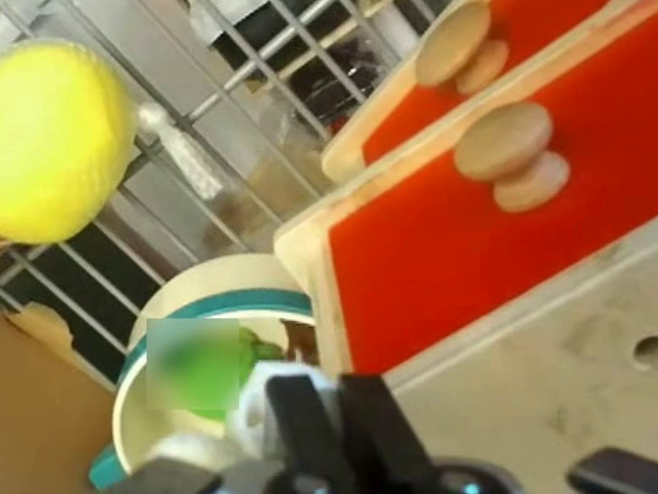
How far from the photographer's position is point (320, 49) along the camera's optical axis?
2.531 ft

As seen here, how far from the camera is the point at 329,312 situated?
0.283 meters

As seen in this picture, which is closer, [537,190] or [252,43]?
[537,190]

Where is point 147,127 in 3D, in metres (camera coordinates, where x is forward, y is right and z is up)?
(0.393, -0.071, 0.046)

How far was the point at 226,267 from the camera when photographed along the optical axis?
431 millimetres

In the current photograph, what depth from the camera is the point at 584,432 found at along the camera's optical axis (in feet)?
0.748

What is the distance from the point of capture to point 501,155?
0.250m

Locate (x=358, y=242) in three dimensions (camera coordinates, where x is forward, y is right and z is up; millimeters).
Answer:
(298, 8, 1)

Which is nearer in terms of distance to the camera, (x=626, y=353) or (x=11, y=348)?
(x=626, y=353)

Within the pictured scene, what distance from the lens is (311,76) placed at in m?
0.800

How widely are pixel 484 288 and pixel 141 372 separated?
0.224m

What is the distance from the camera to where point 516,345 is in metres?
0.218

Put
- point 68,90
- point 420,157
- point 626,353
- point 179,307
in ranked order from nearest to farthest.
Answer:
point 626,353 < point 420,157 < point 68,90 < point 179,307

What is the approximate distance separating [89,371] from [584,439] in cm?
29.9

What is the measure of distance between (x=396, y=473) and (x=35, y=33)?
0.745m

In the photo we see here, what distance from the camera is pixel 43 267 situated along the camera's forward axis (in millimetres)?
458

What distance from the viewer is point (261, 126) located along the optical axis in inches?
32.59

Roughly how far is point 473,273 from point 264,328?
0.188 meters

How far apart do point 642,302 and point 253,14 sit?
1.919 feet

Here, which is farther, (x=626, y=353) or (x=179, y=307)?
(x=179, y=307)

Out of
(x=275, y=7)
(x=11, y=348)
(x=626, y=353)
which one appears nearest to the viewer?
(x=626, y=353)

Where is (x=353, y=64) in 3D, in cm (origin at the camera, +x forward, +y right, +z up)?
(80.9, 1.6, 13.9)

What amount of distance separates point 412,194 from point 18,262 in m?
0.221
